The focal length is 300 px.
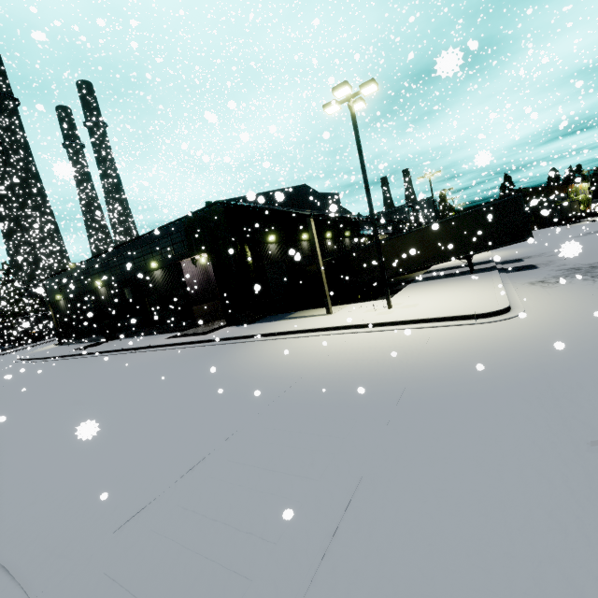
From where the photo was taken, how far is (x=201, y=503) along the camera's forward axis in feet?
14.5

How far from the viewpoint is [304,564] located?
3.17 metres

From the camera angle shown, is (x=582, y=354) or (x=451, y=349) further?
(x=451, y=349)

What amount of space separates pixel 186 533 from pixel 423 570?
291 cm

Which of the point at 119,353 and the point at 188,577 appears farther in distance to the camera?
the point at 119,353

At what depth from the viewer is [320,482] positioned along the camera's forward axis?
431 cm

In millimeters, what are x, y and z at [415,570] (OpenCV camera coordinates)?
(1114, 2599, 2863)

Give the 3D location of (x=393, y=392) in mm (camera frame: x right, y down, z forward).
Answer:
(2056, 2035, 6480)

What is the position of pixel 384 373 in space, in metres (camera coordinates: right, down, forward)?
(2.18, 1.90, 7.64)

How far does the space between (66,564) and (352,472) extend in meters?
3.91

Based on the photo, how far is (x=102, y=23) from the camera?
3127mm

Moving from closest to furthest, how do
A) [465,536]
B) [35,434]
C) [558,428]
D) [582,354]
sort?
[465,536] < [558,428] < [582,354] < [35,434]

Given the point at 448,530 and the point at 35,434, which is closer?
the point at 448,530

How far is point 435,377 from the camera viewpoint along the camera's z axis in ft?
22.1

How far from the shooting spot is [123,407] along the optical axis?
30.9ft

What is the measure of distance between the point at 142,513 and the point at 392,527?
3656 millimetres

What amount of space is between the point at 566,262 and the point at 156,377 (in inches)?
912

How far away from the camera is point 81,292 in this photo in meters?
30.3

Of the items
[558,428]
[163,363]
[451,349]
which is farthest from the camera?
[163,363]

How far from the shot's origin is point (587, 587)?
8.06 ft

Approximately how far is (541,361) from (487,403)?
2234mm

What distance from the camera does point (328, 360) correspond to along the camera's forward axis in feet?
31.6

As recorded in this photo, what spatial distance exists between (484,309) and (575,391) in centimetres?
568
